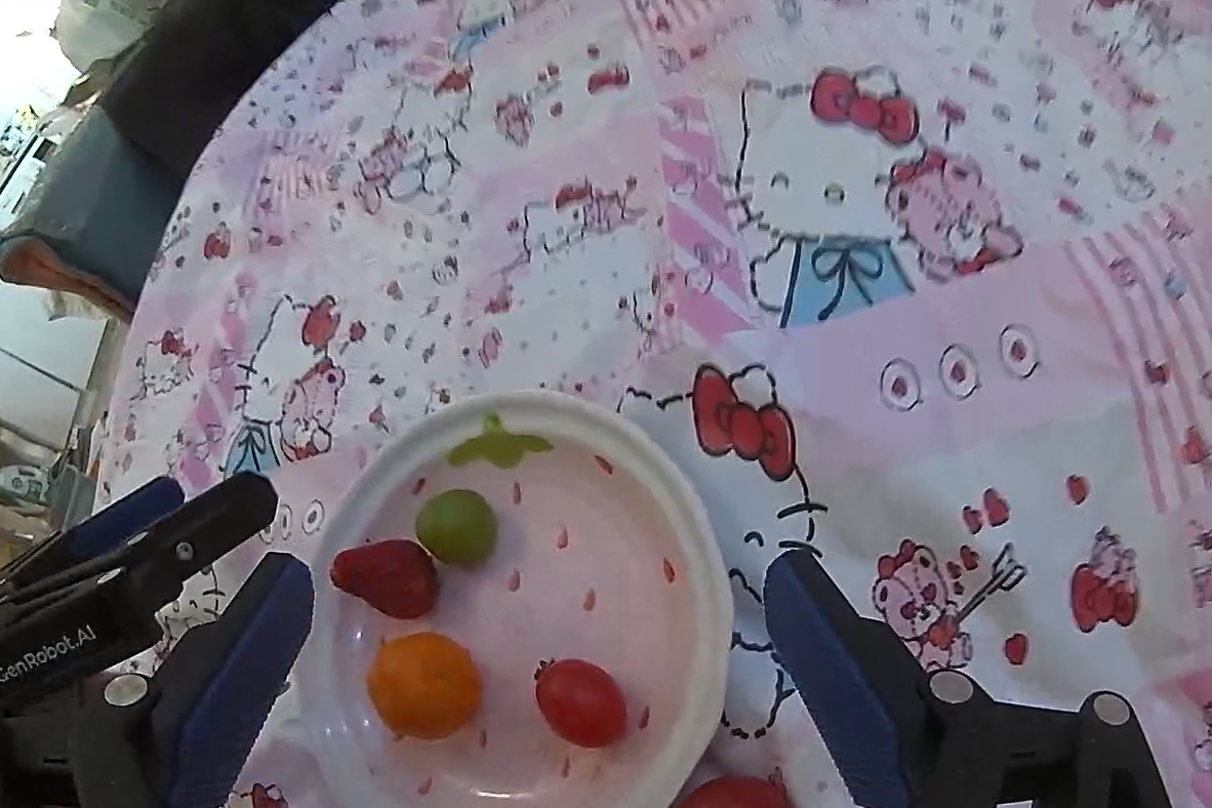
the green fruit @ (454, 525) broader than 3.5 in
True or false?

False.

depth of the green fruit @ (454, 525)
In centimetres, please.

About 25.7 cm from the camera.

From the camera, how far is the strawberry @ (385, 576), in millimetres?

It's roughly 251 mm from the lens.

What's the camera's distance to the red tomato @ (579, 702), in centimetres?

About 19.6 cm.

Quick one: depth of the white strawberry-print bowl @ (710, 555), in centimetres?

19.3 cm.

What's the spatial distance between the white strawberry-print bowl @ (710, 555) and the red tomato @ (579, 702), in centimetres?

About 6.7 cm apart.

